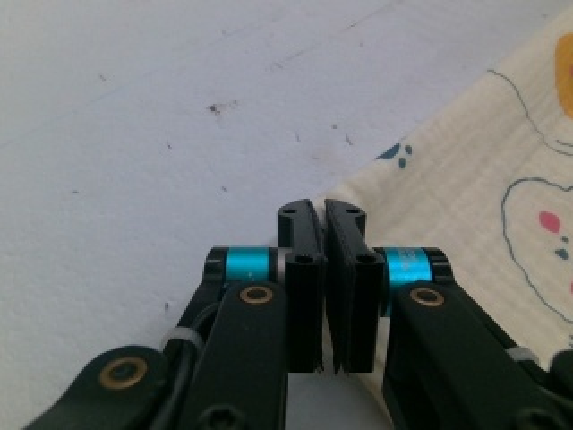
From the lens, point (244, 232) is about 5.3 in away.
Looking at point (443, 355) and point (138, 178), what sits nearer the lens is point (443, 355).
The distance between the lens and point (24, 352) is 4.3 in.
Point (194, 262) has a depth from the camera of 5.0 in.
